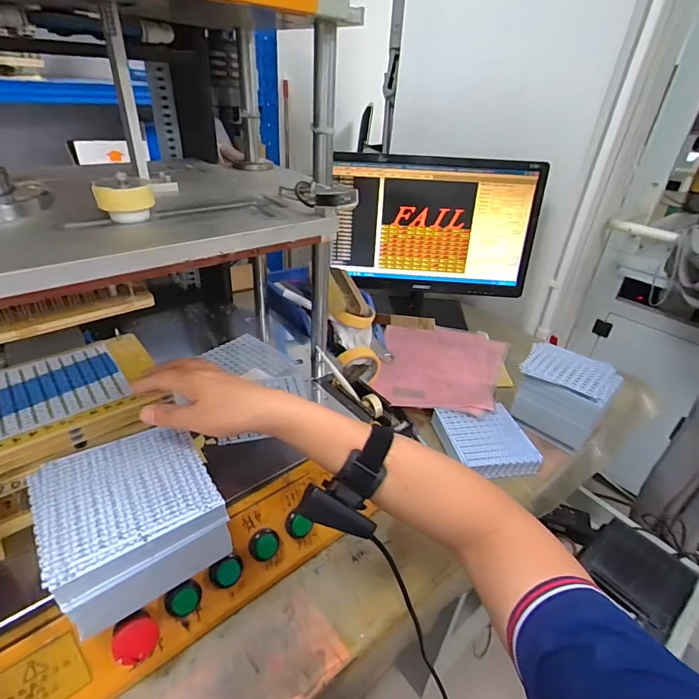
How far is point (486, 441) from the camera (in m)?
0.621
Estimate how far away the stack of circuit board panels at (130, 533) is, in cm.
37.1
